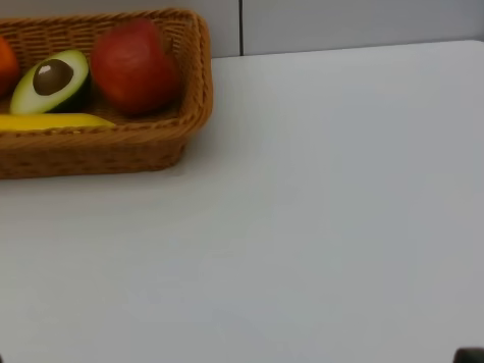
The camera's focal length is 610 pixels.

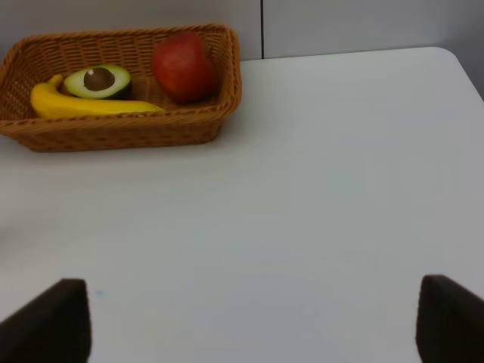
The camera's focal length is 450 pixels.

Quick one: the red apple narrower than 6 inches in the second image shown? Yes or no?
Yes.
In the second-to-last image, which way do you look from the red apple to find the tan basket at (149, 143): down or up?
Down.
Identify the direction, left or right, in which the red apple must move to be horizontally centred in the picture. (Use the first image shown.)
Right.
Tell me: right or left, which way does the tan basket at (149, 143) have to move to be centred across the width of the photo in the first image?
Right.
